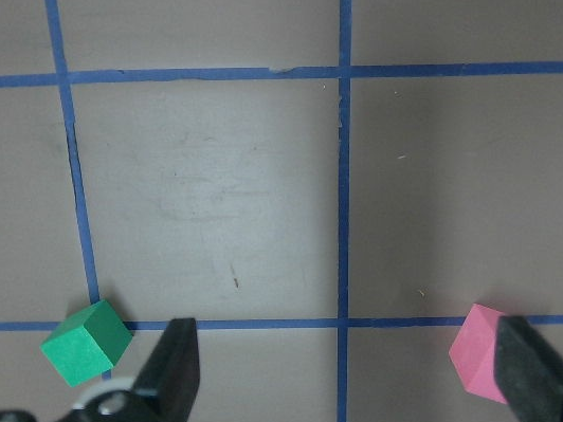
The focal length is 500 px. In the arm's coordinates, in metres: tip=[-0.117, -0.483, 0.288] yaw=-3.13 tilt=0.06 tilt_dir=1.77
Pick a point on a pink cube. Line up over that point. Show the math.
Pink cube: at (472, 351)
Going straight down, the gripper lands at: (326, 166)
Error right in the image ~ 0.128 m
Error up in the image ~ -0.164 m
Image right, in the arm's axes = (cos(yaw), sin(yaw)) = (cos(-3.13), sin(-3.13)) = (-1.000, -0.012)
Image up, in the arm's axes = (-sin(yaw), cos(yaw)) = (0.012, -1.000)
Move = error right * image right + error up * image up = 0.128 * (-1.000, -0.012) + (-0.164) * (0.012, -1.000) = (-0.130, 0.162) m
Goal = tip + move = (-0.117, -0.483) + (-0.130, 0.162) = (-0.247, -0.321) m
Distance to move = sqrt((-0.130)**2 + 0.162**2) = 0.208 m
Lined up already (within 0.02 m)? 0.208 >= 0.02, so no
